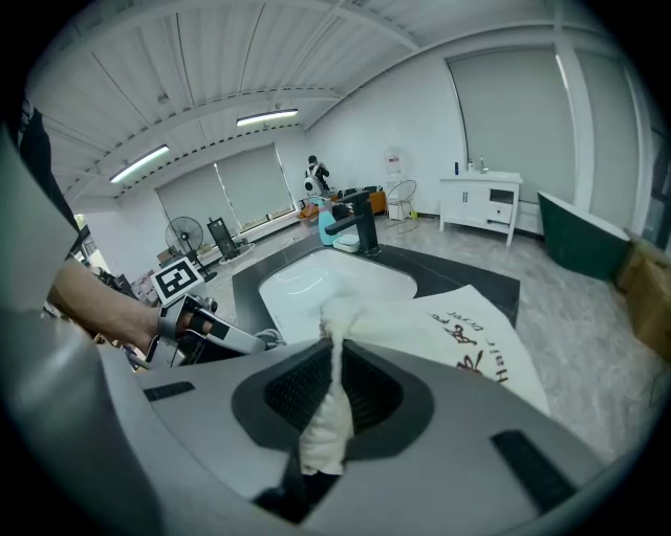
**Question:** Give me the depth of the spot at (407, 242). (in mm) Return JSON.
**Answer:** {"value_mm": 2018}

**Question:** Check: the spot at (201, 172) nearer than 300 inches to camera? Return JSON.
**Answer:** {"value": true}

